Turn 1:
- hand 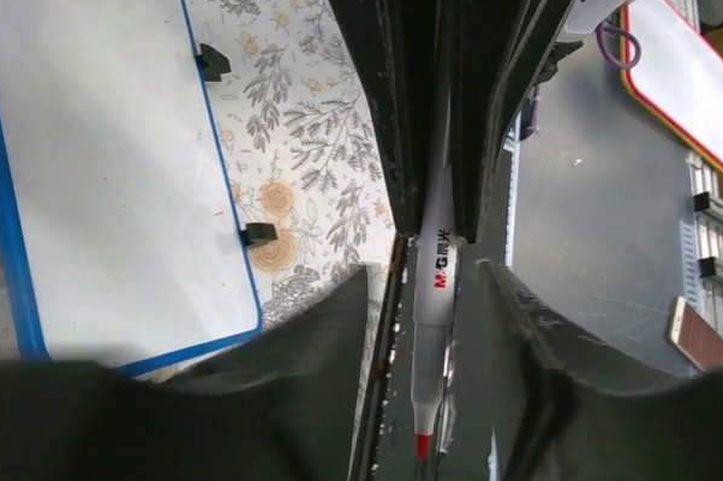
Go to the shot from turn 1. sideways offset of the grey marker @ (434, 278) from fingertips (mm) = 2 to the right
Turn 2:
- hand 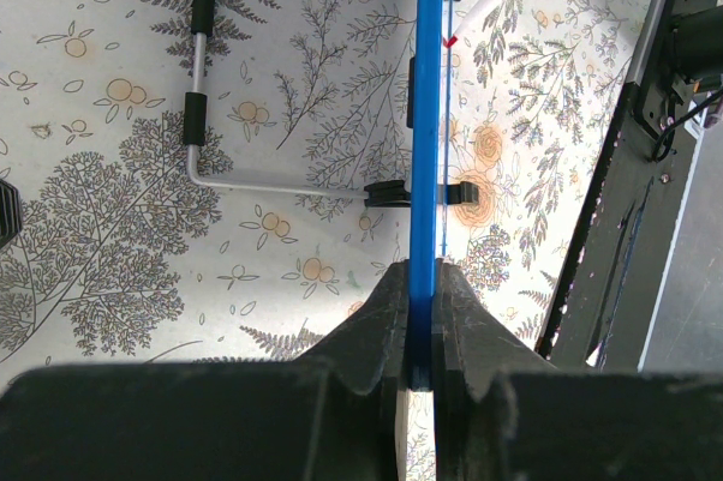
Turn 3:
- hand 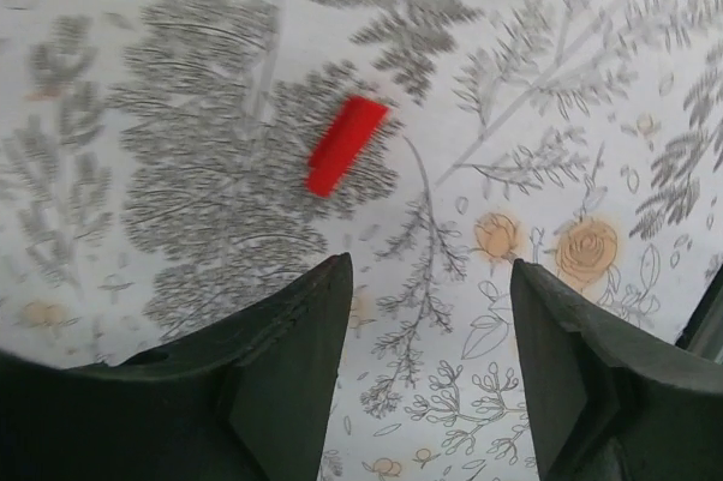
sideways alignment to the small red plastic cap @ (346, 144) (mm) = 31 to the left
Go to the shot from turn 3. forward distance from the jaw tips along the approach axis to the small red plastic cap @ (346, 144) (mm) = 59
